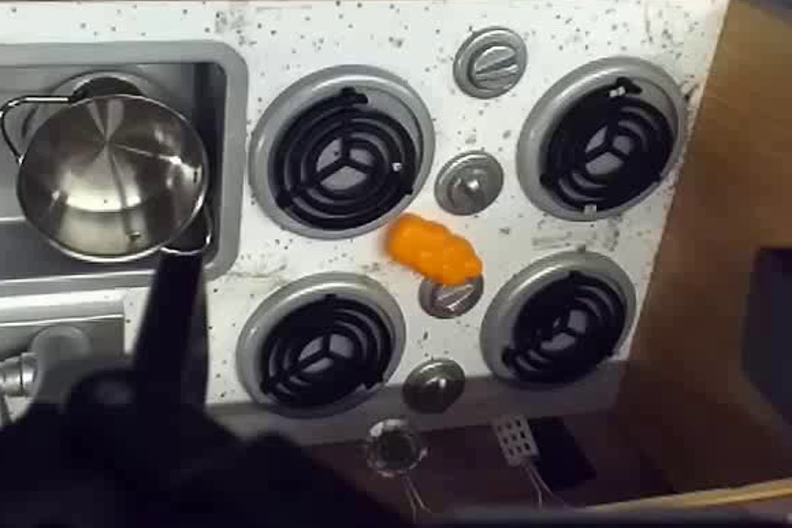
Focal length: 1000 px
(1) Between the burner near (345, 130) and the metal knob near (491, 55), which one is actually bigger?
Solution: burner
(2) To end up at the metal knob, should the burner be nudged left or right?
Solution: right
